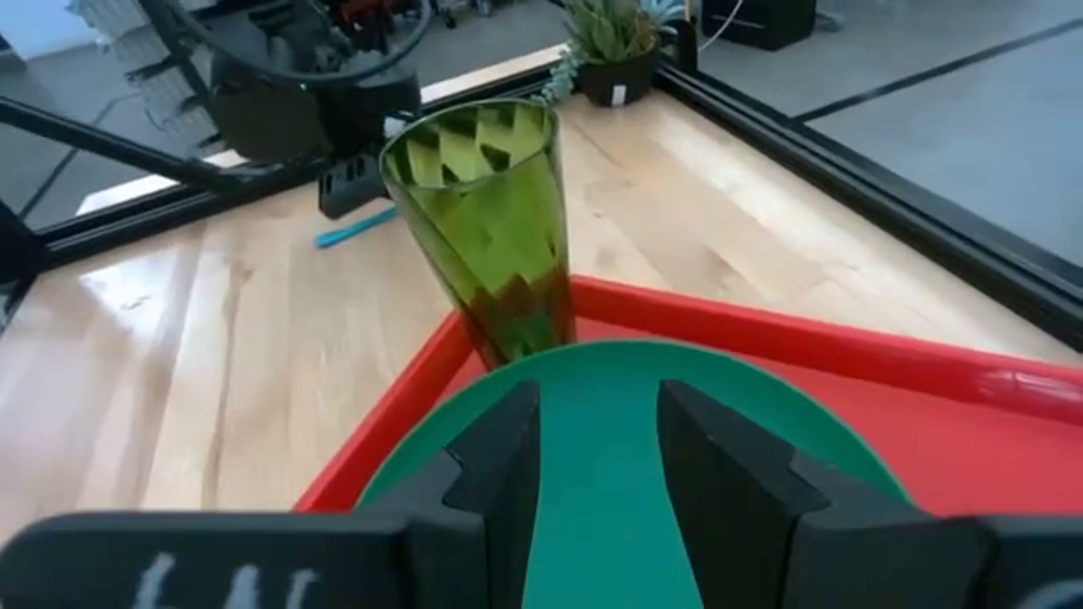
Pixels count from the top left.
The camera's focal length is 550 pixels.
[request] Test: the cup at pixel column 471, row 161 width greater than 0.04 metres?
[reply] yes
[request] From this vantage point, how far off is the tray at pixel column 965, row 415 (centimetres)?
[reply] 27.9 centimetres
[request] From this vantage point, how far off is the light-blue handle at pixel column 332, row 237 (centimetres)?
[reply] 51.8 centimetres
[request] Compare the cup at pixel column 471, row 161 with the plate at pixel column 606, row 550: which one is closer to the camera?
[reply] the plate
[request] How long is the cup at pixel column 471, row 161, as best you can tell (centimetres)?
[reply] 14.4 centimetres
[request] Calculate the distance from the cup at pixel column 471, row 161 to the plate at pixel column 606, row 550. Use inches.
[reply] 8.5 inches
